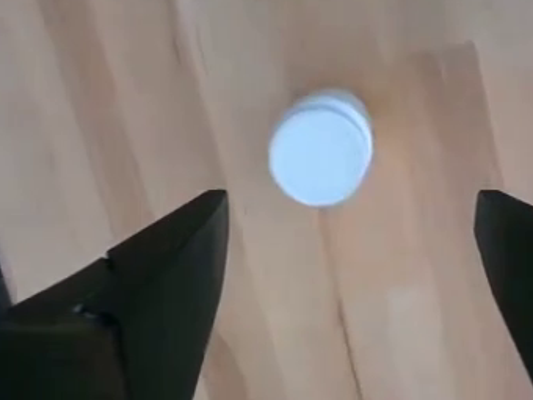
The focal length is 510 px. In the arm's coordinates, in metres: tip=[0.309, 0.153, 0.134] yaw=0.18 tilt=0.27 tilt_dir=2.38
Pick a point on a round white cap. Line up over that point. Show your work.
Round white cap: pixel (320, 143)
Where the gripper would land: (385, 127)
Error right in the picture ~ -0.022 m
Error up in the picture ~ 0.004 m
Picture right, in the arm's axes = (cos(yaw), sin(yaw)) = (cos(0.18), sin(0.18)) = (0.984, 0.179)
Picture up, in the arm's axes = (-sin(yaw), cos(yaw)) = (-0.179, 0.984)
Move = error right * picture right + error up * picture up = -0.022 * (0.984, 0.179) + 0.004 * (-0.179, 0.984) = (-0.022, 0.000) m
New position = tip + move = (0.309, 0.153) + (-0.022, 0.000) = (0.287, 0.153) m
Distance to move = sqrt((-0.022)**2 + 0.000**2) = 0.022 m
Lined up before the move (within 0.02 m)? 0.022 >= 0.02, so no
